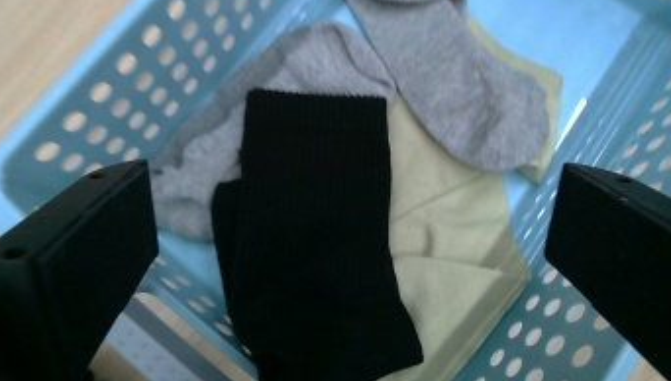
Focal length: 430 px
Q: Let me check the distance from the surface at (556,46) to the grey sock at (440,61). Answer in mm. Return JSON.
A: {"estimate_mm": 78}
